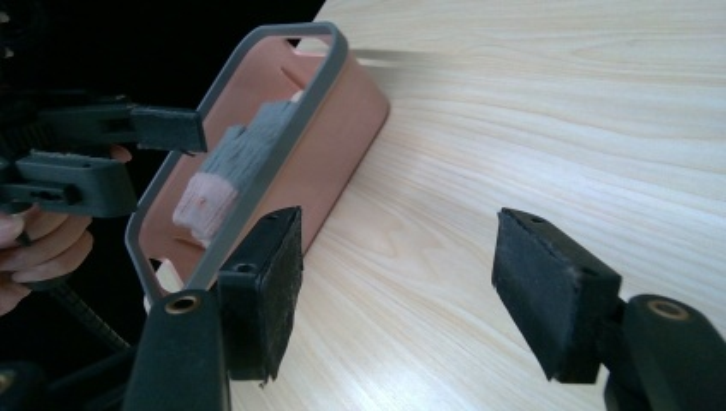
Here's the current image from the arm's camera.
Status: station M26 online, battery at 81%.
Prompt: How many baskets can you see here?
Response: There is one basket.

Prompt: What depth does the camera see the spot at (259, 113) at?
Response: 38.9 cm.

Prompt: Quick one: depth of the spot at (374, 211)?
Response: 31.1 cm.

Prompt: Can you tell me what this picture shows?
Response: A pink basket with a grey rim holds a grey and pink knitted item on a pale wood-grain surface, with open black gripper jaws in front and another gripper by a hand on the left.

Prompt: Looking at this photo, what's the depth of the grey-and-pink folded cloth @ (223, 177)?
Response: 33.3 cm.

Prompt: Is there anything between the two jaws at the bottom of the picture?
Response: No, those jaws are open with nothing held between them.

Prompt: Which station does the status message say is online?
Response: The station online is M26.

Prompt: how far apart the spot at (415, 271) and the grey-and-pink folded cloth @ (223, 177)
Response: 19.0 cm.

